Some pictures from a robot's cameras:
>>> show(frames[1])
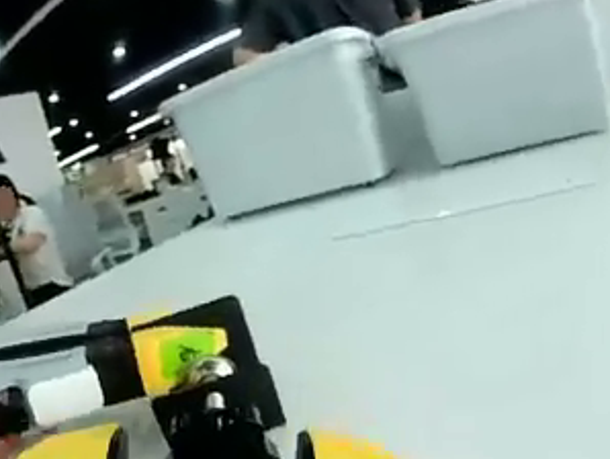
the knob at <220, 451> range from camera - 9.8 centimeters.
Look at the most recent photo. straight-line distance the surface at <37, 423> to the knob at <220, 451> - 10.3 centimeters.
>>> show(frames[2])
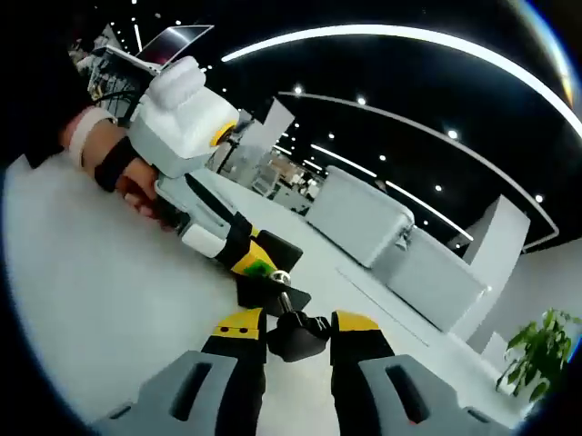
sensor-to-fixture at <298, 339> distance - 8.4 centimeters.
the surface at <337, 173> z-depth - 79.5 centimeters.
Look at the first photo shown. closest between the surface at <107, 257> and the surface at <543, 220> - The surface at <543, 220>.
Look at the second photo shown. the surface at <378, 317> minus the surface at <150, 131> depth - 20.6 centimeters.
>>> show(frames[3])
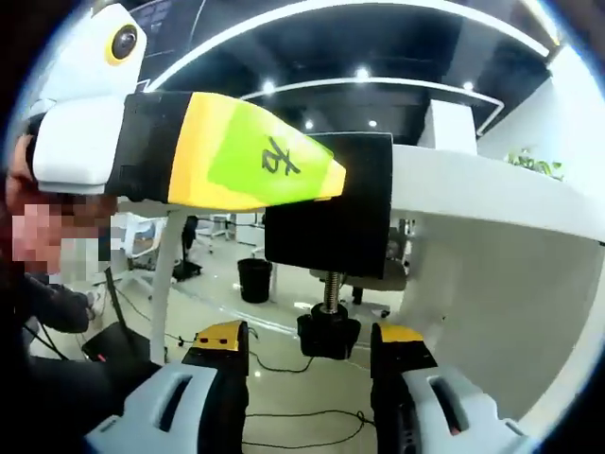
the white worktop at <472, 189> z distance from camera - 5.4 centimeters.
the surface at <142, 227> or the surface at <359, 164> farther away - The surface at <142, 227>.
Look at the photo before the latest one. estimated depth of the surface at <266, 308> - 14.0 centimeters.
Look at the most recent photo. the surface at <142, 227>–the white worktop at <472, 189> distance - 156.4 centimeters.
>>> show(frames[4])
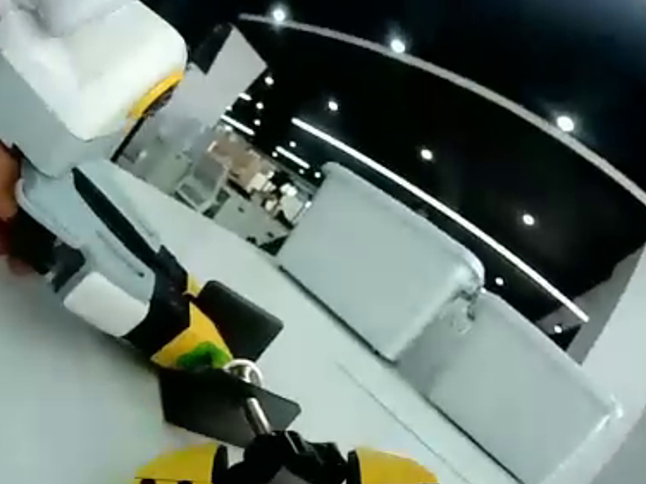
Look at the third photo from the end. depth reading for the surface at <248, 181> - 324.9 centimeters.
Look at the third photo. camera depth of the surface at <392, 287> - 84.9 centimeters.
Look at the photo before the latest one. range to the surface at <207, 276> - 167.1 centimeters.
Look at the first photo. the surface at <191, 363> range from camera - 18.3 centimeters.
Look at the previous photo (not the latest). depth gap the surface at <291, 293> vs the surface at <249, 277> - 22.2 centimeters.
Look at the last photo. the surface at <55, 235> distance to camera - 9.3 centimeters.
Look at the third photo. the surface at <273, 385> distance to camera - 61.7 centimeters.
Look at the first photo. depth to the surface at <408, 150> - 85.2 centimeters.
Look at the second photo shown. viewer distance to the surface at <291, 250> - 18.2 centimeters.
